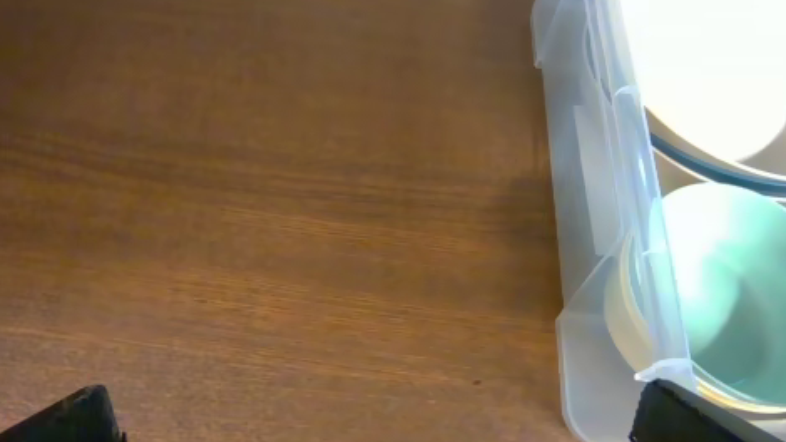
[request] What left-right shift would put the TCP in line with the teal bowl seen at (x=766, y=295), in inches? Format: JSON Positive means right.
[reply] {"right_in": 8.8}
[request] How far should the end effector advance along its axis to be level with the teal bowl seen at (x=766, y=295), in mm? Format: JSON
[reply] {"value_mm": 192}
